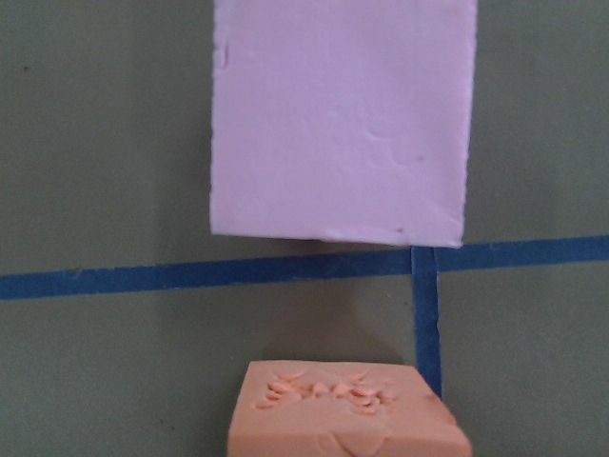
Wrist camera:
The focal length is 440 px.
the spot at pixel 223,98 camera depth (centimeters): 10.4
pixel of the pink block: 343,120
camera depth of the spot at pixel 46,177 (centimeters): 16.4
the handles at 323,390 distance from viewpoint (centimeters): not found
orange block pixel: 346,419
